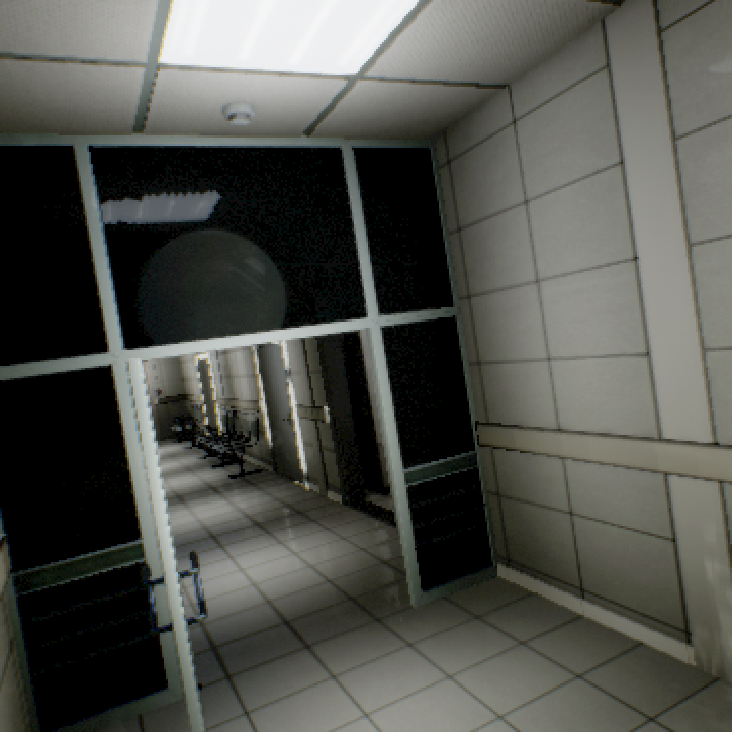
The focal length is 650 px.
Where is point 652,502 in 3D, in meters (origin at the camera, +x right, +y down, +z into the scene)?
(1.53, 0.72, 3.27)

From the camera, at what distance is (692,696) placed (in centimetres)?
292

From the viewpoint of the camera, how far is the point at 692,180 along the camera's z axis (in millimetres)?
2736

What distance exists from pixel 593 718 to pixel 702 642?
27.2 inches

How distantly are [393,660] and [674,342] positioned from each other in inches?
97.0

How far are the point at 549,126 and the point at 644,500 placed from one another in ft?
7.04

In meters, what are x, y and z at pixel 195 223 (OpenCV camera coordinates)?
(-1.01, -0.88, 4.11)

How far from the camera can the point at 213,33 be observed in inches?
112

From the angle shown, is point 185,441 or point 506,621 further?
point 185,441

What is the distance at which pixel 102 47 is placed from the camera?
2.88 meters

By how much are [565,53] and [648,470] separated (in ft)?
7.41

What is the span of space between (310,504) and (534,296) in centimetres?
513

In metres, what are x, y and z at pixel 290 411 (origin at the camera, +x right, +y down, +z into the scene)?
(-1.00, 0.64, 9.43)

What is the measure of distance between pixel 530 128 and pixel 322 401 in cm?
499

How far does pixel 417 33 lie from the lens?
3004 millimetres

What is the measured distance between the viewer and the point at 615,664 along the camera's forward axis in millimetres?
3323

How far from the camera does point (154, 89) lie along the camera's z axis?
3.36 m

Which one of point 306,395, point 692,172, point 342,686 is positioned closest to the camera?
point 692,172

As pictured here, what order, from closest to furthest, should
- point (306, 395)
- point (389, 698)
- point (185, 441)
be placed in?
point (389, 698), point (306, 395), point (185, 441)

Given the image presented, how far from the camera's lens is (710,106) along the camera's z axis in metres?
2.59

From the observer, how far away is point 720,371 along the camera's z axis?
9.04 ft

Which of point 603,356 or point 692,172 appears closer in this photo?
point 692,172

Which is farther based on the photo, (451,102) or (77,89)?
(451,102)
